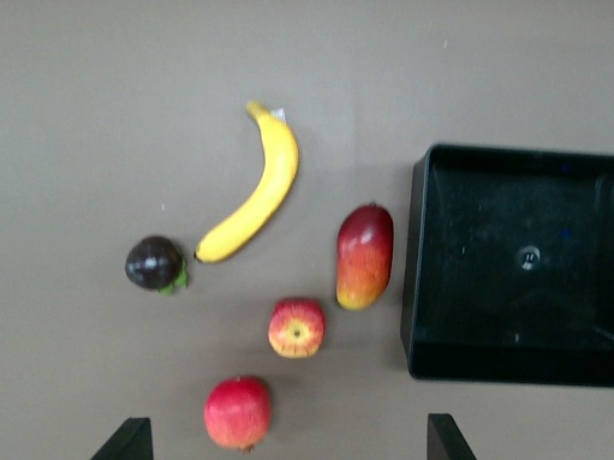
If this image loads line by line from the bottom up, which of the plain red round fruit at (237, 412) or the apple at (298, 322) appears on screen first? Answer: the plain red round fruit
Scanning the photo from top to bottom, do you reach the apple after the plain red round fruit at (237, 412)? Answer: no
